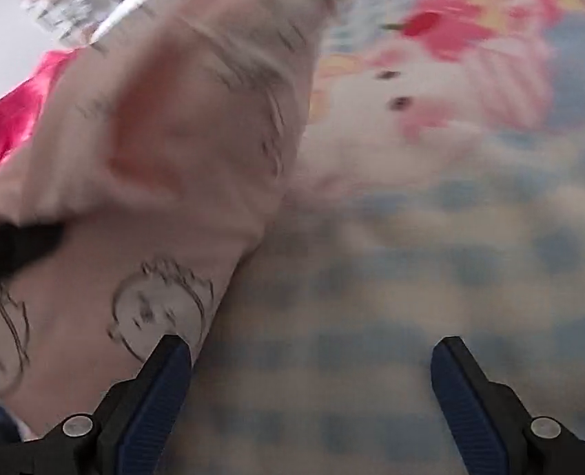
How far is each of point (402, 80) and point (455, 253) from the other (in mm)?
121

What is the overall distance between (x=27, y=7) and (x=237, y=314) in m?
2.869

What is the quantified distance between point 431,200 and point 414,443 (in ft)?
0.269

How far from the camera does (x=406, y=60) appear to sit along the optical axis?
0.220 metres

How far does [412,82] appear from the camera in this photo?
0.201 m

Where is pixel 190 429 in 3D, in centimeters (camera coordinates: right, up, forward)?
(-4.3, -8.1, 16.2)

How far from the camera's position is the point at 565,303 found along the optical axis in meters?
0.096

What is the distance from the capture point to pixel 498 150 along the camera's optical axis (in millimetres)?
137

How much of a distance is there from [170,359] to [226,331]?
0.072 m

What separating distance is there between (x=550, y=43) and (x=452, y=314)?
5.22 inches

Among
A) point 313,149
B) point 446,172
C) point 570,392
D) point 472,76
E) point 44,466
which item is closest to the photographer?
point 44,466

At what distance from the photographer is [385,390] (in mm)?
119

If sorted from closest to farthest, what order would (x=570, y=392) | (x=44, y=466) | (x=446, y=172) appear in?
(x=44, y=466)
(x=570, y=392)
(x=446, y=172)

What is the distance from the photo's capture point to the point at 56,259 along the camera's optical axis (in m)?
0.134

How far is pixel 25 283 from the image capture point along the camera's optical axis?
131mm

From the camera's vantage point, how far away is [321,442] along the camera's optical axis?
0.124 m

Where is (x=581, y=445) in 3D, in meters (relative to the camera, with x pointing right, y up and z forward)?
(0.057, -0.042, 0.062)

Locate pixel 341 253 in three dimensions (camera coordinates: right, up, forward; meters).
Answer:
(0.018, -0.006, 0.158)

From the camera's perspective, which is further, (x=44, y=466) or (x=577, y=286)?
(x=577, y=286)

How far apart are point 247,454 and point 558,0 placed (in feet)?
0.839

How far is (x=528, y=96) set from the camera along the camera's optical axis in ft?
0.470

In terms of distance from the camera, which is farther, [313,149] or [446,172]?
[313,149]

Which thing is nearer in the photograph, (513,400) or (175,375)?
(513,400)
